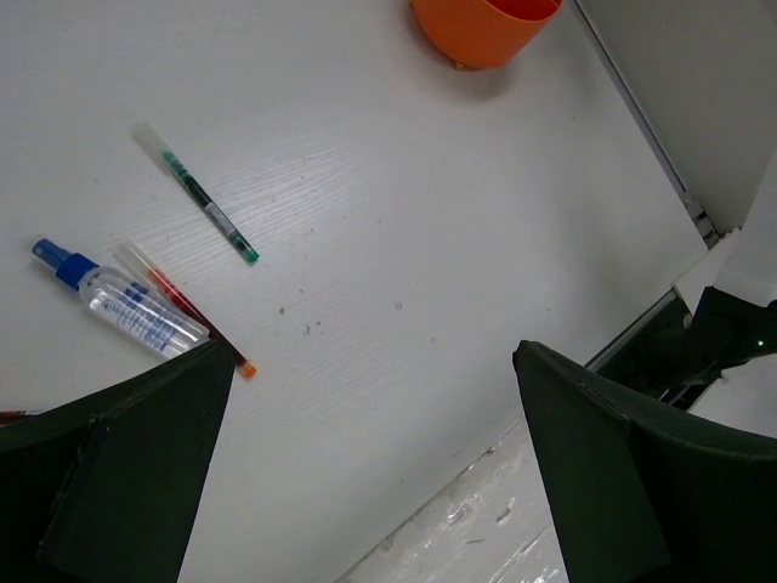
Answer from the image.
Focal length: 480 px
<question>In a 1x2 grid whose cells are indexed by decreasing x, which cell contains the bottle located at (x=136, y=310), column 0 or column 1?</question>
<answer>column 1</answer>
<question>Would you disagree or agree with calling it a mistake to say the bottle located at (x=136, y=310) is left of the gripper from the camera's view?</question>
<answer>disagree</answer>
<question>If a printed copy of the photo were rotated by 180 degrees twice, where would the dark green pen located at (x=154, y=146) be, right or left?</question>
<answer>left</answer>
